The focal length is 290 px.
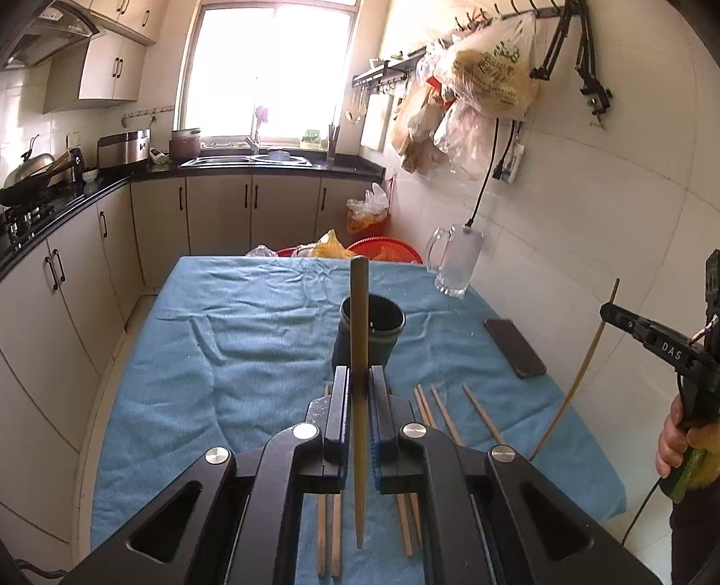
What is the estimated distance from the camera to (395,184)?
4.535 feet

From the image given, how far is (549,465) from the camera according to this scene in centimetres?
28.1

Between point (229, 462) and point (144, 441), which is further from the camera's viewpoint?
point (144, 441)

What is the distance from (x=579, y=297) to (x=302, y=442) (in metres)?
0.66

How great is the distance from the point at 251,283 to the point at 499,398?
491 millimetres

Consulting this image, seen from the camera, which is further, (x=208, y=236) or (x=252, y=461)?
(x=208, y=236)

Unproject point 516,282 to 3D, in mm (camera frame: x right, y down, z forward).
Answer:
(421, -29, 689)

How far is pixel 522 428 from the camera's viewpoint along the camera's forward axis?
13.37 inches

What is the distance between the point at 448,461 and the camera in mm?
63

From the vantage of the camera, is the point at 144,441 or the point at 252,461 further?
the point at 144,441

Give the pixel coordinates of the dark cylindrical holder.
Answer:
(374,336)

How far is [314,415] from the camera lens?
89 millimetres

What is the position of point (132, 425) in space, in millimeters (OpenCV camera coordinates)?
(-268, 154, 229)

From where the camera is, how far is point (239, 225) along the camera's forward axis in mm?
1454

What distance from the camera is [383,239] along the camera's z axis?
3.709ft

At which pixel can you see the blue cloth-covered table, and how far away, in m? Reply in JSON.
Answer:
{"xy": [250, 335], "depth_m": 0.413}

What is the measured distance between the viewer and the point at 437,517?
0.148 ft

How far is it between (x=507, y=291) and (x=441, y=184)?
508 millimetres

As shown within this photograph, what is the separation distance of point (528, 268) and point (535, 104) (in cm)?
45.9
